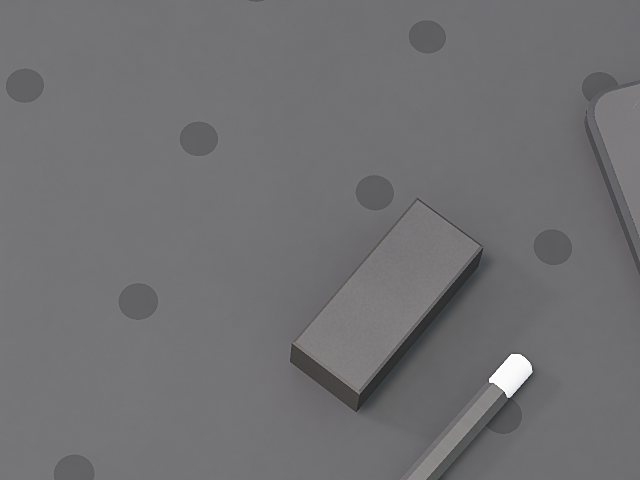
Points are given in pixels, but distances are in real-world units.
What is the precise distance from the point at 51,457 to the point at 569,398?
0.148m

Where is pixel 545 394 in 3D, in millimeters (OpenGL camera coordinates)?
(64, -44, -708)

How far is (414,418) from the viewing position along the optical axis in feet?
2.309

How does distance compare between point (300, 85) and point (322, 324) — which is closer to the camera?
point (322, 324)

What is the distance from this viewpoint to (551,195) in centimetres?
73.3

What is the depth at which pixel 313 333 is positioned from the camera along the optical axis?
694 millimetres

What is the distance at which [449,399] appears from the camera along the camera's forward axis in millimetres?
706

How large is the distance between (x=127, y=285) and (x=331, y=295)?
5.9 cm

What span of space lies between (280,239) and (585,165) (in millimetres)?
94

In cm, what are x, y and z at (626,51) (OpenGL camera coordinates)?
(9.3, 5.7, -75.3)

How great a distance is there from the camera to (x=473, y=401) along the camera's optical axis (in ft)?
2.297

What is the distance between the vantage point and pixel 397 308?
2.292ft

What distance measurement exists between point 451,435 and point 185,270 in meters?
0.092

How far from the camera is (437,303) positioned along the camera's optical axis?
0.703 m

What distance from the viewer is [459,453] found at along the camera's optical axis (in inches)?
27.39

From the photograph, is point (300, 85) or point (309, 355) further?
point (300, 85)

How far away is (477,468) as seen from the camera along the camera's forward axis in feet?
2.292

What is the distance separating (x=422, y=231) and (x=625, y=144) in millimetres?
70

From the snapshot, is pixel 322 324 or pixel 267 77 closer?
pixel 322 324

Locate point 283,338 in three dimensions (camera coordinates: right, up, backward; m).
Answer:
(-0.010, -0.028, -0.711)

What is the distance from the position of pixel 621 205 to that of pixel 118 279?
0.148 meters
